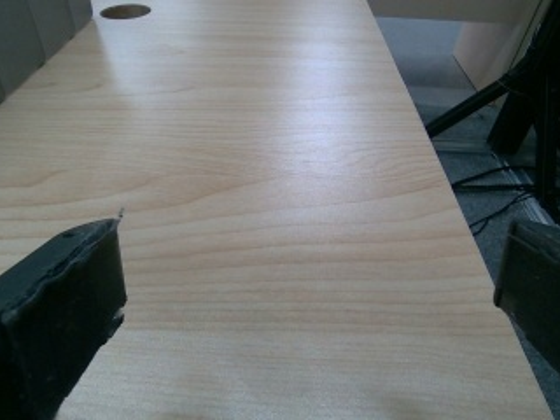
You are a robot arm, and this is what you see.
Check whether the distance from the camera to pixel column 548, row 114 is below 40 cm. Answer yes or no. no
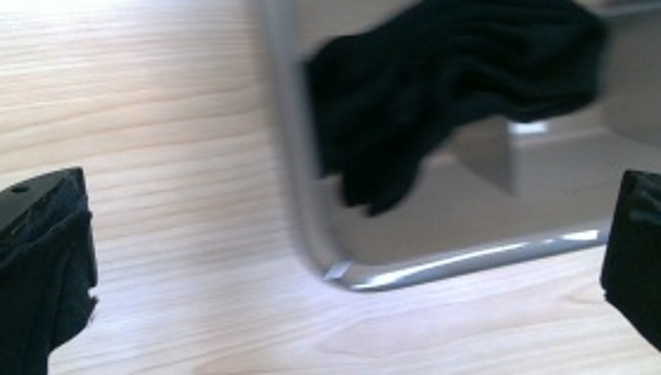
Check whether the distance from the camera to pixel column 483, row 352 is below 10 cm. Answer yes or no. no
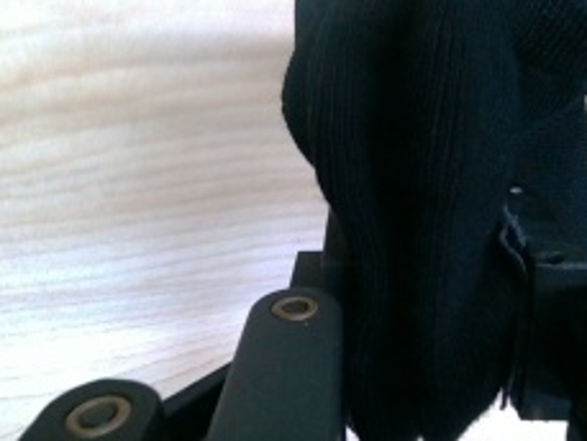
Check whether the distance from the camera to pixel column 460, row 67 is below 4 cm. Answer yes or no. no
